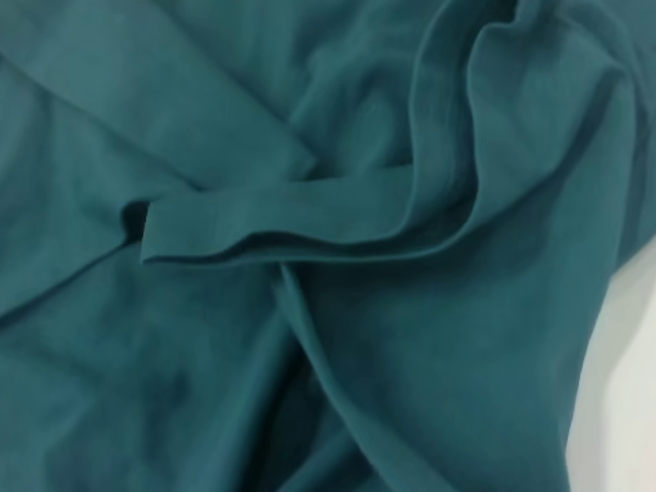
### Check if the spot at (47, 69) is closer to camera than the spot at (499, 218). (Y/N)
N.

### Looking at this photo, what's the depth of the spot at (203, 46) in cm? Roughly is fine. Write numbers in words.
Thirty-five centimetres.

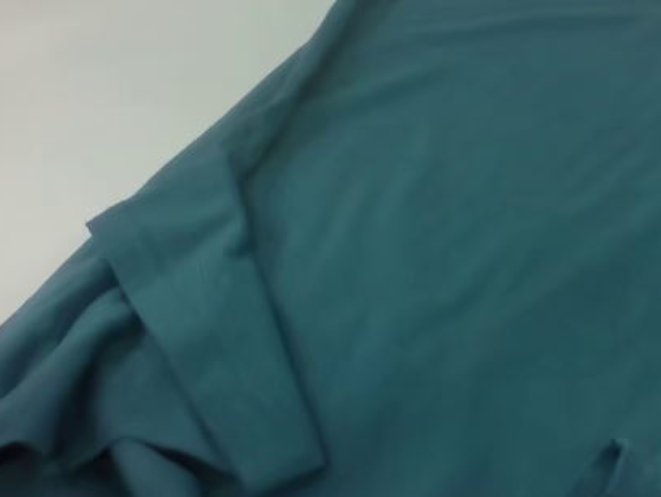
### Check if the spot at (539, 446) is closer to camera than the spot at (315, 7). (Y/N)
Y.

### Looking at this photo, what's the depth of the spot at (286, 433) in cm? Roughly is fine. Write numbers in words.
Thirty-eight centimetres.

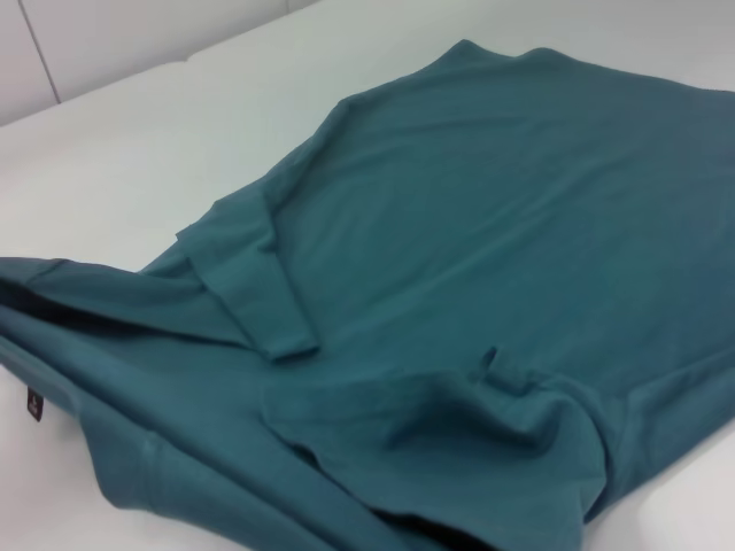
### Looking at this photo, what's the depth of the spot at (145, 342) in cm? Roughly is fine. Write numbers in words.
Forty-six centimetres.

